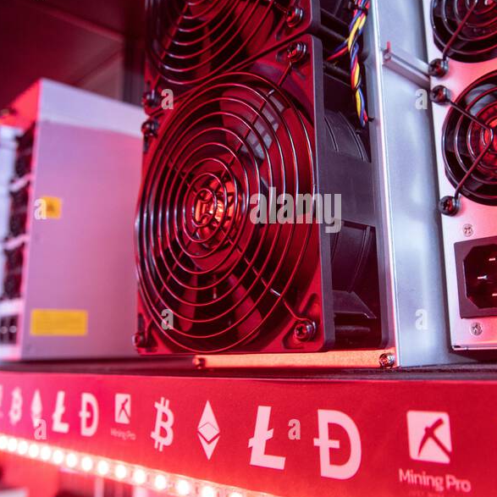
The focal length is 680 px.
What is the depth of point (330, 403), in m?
0.230
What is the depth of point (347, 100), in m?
0.311
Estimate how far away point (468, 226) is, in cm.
31.7
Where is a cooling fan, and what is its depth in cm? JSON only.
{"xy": [225, 218], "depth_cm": 31.1}
